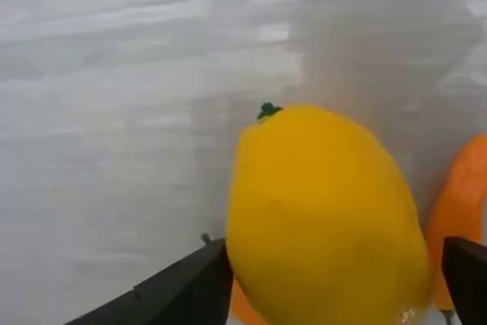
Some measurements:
If a vertical crop line were drawn between the yellow lemon and the orange carrot, which side, right or left, should you keep to retain the yellow lemon?
[A] left
[B] right

[A] left

After mirroring the image horizontally, which of the two has the smaller x coordinate, the yellow lemon or the orange carrot?
[A] the orange carrot
[B] the yellow lemon

[A] the orange carrot

